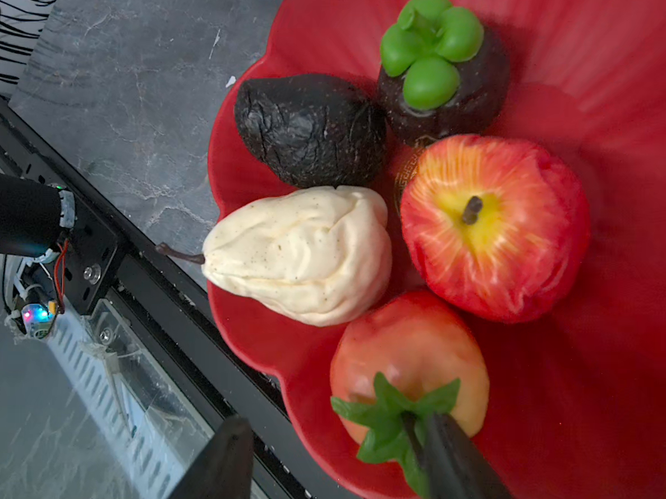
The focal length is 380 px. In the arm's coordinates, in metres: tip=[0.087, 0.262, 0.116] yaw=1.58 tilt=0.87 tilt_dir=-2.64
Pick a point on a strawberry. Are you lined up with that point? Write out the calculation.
Strawberry: at (410, 350)
Going straight down, the gripper lands at: (369, 415)
Offset right in the picture ≈ 0.010 m
Offset up in the picture ≈ 0.017 m
Picture right, in the arm's axes = (cos(yaw), sin(yaw)) = (cos(1.58), sin(1.58)) = (-0.009, 1.000)
Picture up, in the arm's axes = (-sin(yaw), cos(yaw)) = (-1.000, -0.009)
Move = offset right * picture right + offset up * picture up = 0.010 * (-0.009, 1.000) + 0.017 * (-1.000, -0.009) = (-0.017, 0.010) m
Target = tip + move = (0.087, 0.262) + (-0.017, 0.010) = (0.070, 0.272) m
Distance to move = sqrt((-0.017)^2 + 0.010^2) = 0.01972 m
Lined up (within 0.02 m)? 0.01972 < 0.02, so yes
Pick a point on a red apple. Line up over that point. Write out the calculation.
Red apple: at (492, 228)
Going straight down, the gripper lands at: (369, 415)
Offset right in the picture ≈ 0.038 m
Offset up in the picture ≈ 0.053 m
Picture right, in the arm's axes = (cos(yaw), sin(yaw)) = (cos(1.58), sin(1.58)) = (-0.009, 1.000)
Picture up, in the arm's axes = (-sin(yaw), cos(yaw)) = (-1.000, -0.009)
Move = offset right * picture right + offset up * picture up = 0.038 * (-0.009, 1.000) + 0.053 * (-1.000, -0.009) = (-0.053, 0.038) m
Target = tip + move = (0.087, 0.262) + (-0.053, 0.038) = (0.034, 0.300) m
Distance to move = sqrt((-0.053)^2 + 0.038^2) = 0.065 m
Lined up before moving (within 0.02 m)? 0.065 >= 0.02, so no
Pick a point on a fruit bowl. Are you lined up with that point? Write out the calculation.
Fruit bowl: at (655, 176)
Going straight down, the gripper lands at: (369, 415)
Offset right in the picture ≈ 0.097 m
Offset up in the picture ≈ 0.078 m
Picture right, in the arm's axes = (cos(yaw), sin(yaw)) = (cos(1.58), sin(1.58)) = (-0.009, 1.000)
Picture up, in the arm's axes = (-sin(yaw), cos(yaw)) = (-1.000, -0.009)
Move = offset right * picture right + offset up * picture up = 0.097 * (-0.009, 1.000) + 0.078 * (-1.000, -0.009) = (-0.079, 0.096) m
Target = tip + move = (0.087, 0.262) + (-0.079, 0.096) = (0.008, 0.358) m
Distance to move = sqrt((-0.079)^2 + 0.096^2) = 0.124 m
Lined up (within 0.02 m)? 0.124 >= 0.02, so no
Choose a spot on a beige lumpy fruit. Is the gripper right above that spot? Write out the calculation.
Beige lumpy fruit: at (305, 258)
Going straight down, the gripper lands at: (369, 415)
Offset right in the picture ≈ -0.033 m
Offset up in the picture ≈ 0.049 m
Picture right, in the arm's axes = (cos(yaw), sin(yaw)) = (cos(1.58), sin(1.58)) = (-0.009, 1.000)
Picture up, in the arm's axes = (-sin(yaw), cos(yaw)) = (-1.000, -0.009)
Move = offset right * picture right + offset up * picture up = -0.033 * (-0.009, 1.000) + 0.049 * (-1.000, -0.009) = (-0.049, -0.033) m
Target = tip + move = (0.087, 0.262) + (-0.049, -0.033) = (0.038, 0.229) m
Distance to move = sqrt((-0.049)^2 + (-0.033)^2) = 0.059 m
Lined up (within 0.02 m)? 0.059 >= 0.02, so no
